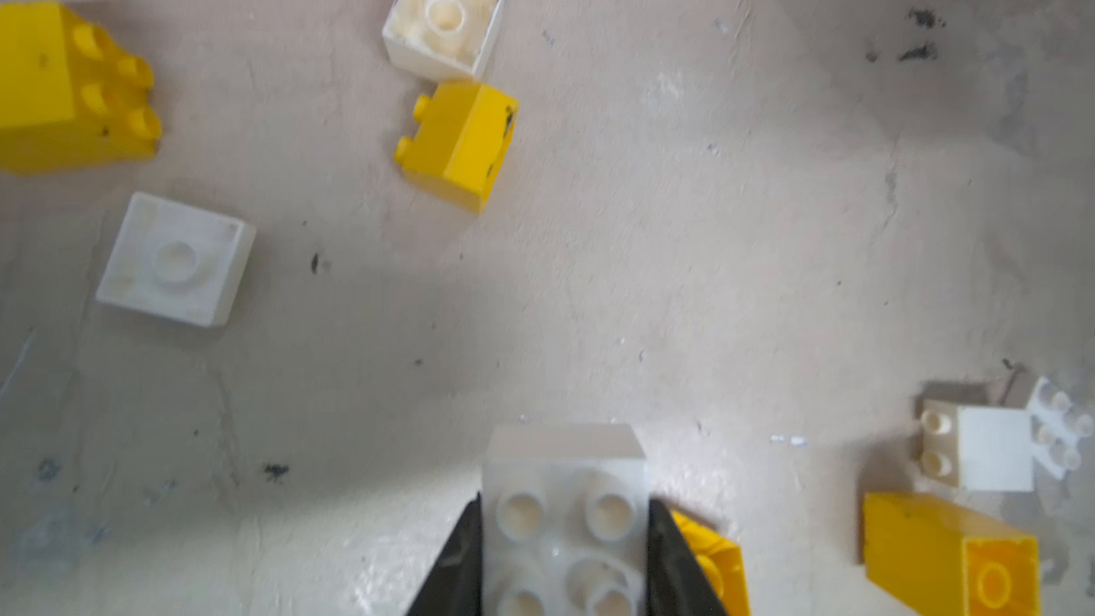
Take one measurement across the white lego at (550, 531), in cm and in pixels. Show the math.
Actual size ≈ 3.1 cm
Edge pixels: (483, 532), (647, 531)
Size in pixels = √((647 - 483)² + (532 - 531)²) = 164 px
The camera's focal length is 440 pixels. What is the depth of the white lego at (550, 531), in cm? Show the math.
Distance from the camera = focal length × actual size / size in pixels = 440 × 3.1 / 164 = 8.3 cm
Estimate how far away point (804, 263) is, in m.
0.19
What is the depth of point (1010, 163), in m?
0.22
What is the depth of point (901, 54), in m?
0.21
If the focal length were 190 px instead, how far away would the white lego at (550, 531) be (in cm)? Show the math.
Distance from the camera = focal length × actual size / size in pixels = 190 × 3.1 / 164 = 3.6 cm
